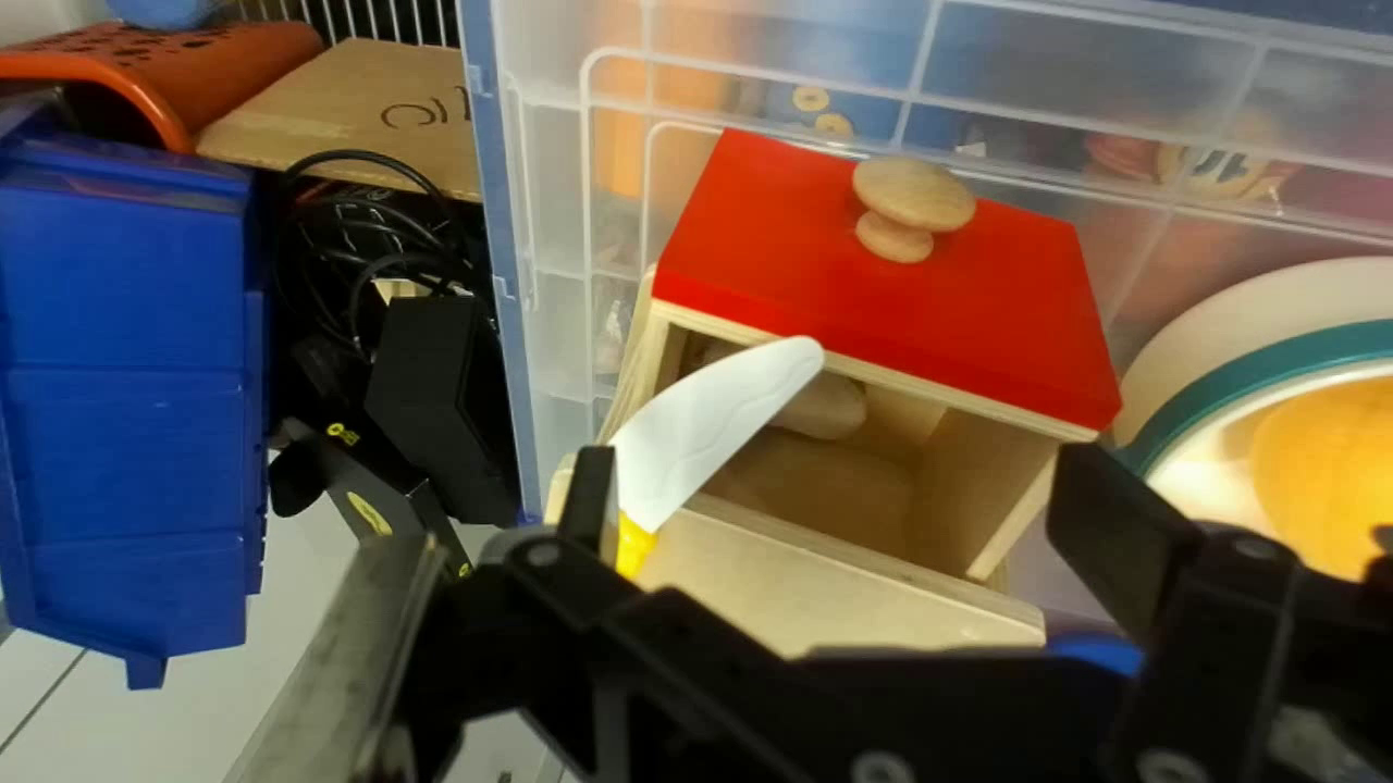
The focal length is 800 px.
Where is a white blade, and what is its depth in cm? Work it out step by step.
Location: (693, 425)
Opposite edges: (676, 381), (739, 447)
Apparent span = sqrt((739 - 676)^2 + (447 - 381)^2) = 91 px
Physical span: about 2.3 cm
Distance from the camera = focal length * physical span / apparent span = 800 * 2.3 / 91 = 20.2 cm
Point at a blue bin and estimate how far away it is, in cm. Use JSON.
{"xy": [133, 313], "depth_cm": 44.3}
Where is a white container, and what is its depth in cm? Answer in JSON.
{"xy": [1075, 99], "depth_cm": 23.8}
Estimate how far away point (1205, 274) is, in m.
0.264
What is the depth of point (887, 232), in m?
0.211
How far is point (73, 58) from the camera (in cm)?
48.9
